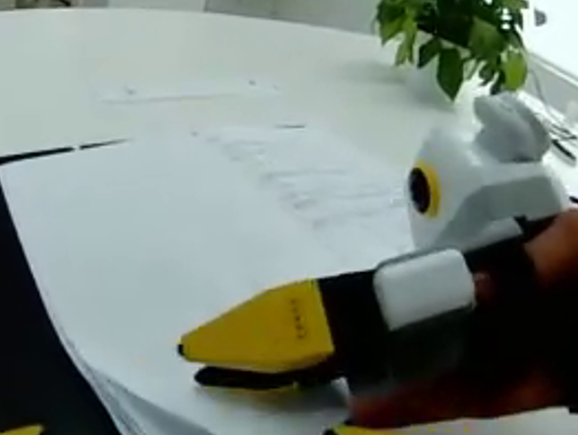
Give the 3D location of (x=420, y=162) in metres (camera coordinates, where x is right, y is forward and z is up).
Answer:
(0.069, 0.234, 0.028)

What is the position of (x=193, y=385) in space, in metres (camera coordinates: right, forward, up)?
(-0.044, 0.211, -0.081)

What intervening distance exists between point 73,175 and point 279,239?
0.544 ft

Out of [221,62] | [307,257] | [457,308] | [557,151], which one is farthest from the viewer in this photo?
[557,151]

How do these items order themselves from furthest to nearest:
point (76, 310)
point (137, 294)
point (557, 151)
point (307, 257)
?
point (557, 151)
point (307, 257)
point (137, 294)
point (76, 310)

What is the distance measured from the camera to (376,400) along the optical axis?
18.5 centimetres

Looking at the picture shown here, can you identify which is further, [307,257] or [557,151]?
[557,151]

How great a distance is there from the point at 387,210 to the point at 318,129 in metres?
0.181

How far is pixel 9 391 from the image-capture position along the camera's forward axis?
0.174 meters

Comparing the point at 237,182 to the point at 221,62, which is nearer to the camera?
the point at 237,182

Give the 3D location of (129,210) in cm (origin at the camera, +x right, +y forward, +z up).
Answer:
(-11.2, 31.4, 0.5)

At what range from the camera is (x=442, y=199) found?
215 millimetres

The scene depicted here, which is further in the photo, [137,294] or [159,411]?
[137,294]

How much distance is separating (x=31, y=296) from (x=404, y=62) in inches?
47.52

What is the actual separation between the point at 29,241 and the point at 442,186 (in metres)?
0.242

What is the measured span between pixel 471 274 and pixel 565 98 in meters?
2.458

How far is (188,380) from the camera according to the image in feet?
0.697

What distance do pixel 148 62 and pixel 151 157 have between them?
1.079 feet

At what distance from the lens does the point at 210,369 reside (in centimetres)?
20.9

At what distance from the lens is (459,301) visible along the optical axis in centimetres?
15.8

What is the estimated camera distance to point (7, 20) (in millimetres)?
730

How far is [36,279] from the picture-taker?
0.776ft

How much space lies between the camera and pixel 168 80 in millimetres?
590
